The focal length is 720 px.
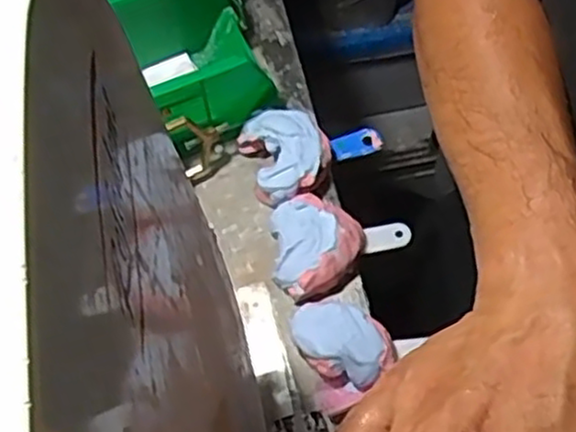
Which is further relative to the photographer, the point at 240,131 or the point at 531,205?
the point at 240,131

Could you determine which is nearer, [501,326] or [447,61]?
[501,326]

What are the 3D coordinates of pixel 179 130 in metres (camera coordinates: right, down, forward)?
(-0.076, -0.061, 0.525)

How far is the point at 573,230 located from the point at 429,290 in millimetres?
475

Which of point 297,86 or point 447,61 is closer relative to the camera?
point 447,61

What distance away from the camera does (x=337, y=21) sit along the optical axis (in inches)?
51.99

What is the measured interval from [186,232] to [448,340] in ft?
0.37

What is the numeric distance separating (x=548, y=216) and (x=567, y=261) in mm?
22

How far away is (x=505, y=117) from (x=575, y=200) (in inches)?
2.18

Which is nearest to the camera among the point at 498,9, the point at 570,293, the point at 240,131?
the point at 570,293

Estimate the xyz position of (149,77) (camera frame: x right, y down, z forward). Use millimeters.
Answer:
(-111, -112, 598)

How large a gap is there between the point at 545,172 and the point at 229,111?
1.020 feet

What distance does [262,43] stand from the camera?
617 millimetres

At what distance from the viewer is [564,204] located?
293mm

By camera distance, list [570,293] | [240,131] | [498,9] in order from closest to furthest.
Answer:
[570,293] < [498,9] < [240,131]

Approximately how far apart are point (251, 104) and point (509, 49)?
0.863 ft

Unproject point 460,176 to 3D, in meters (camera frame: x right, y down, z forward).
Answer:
(0.082, -0.018, 0.335)

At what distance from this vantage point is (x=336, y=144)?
560 mm

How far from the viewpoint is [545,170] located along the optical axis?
0.999 feet

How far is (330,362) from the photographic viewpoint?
0.46m

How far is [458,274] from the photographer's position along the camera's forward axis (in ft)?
2.48

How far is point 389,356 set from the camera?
467 millimetres

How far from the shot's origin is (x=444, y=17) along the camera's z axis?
0.37 m
